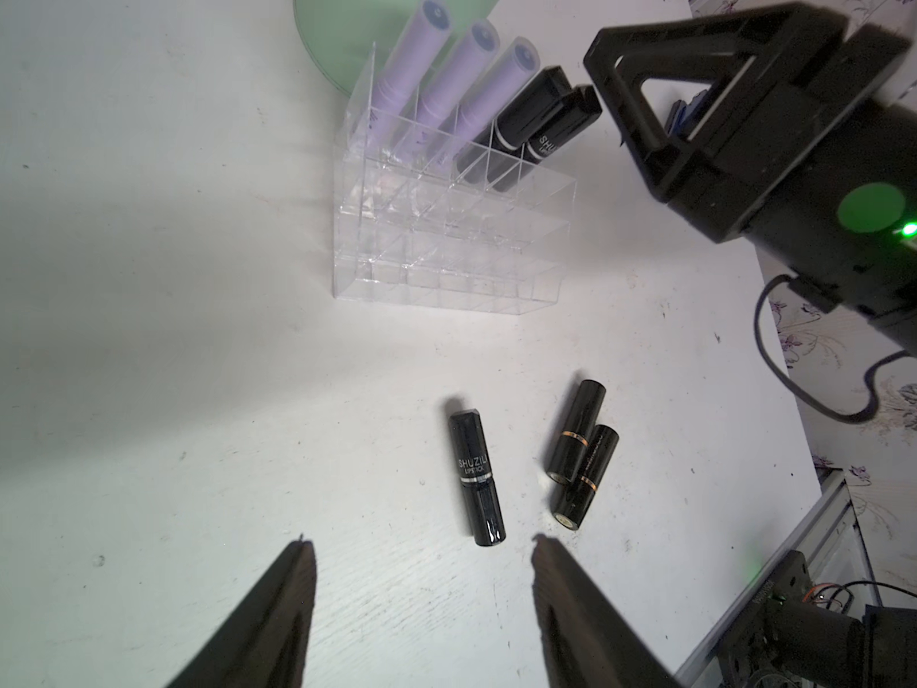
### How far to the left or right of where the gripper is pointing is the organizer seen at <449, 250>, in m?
right by 0.015 metres

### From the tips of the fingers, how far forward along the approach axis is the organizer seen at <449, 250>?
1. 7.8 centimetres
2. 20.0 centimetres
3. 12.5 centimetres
2

